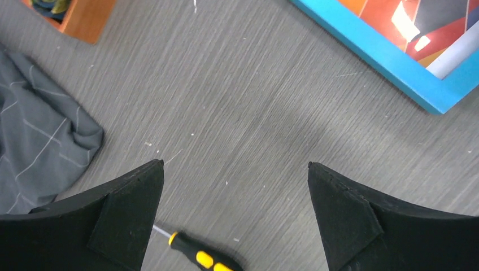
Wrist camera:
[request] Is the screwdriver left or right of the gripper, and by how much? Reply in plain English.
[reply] From here, 28mm left.
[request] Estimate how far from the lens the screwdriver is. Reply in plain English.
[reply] Estimated at 275mm.
